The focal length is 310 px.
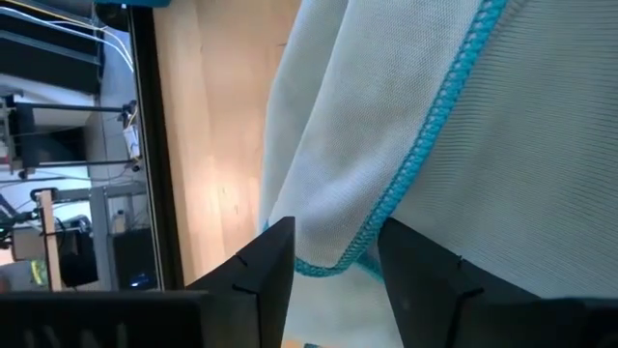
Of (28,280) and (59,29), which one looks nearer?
(28,280)

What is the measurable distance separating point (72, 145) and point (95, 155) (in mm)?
231

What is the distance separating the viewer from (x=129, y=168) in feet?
9.653

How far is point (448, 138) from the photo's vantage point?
4.25 inches

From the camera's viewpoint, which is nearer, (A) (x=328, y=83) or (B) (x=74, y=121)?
(A) (x=328, y=83)

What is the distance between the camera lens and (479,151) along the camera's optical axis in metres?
0.104

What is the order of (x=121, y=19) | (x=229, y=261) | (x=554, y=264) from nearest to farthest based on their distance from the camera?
(x=229, y=261)
(x=554, y=264)
(x=121, y=19)

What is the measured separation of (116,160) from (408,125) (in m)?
3.453

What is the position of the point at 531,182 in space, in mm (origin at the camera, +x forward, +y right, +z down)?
(97, 69, 2)

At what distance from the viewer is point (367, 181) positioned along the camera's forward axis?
107 millimetres

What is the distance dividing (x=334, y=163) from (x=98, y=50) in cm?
454.7

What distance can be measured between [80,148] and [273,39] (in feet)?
12.161

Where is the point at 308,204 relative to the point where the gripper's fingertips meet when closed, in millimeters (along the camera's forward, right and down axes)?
(8, -11, -9)

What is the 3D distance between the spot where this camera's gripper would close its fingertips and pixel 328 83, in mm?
55

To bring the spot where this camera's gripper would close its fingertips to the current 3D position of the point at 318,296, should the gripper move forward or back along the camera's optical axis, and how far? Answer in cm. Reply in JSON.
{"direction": "forward", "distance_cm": 2.3}

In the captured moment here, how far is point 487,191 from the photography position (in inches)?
4.17

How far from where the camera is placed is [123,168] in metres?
2.947

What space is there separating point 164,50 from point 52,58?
4.294 metres

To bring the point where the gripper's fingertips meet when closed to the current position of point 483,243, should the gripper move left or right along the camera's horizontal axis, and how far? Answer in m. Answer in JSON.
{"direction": "right", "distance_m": 0.050}

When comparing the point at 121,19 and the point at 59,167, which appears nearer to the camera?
the point at 121,19

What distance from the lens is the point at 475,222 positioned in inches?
4.31

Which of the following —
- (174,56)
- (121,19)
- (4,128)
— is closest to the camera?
(174,56)

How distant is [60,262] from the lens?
2.381m

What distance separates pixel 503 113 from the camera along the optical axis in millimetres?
99

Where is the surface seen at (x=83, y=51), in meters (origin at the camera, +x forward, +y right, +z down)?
(3.523, -2.601, -1.425)

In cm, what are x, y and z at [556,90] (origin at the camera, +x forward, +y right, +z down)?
(9.0, 7.2, -2.5)

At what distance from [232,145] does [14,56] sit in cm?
443.7
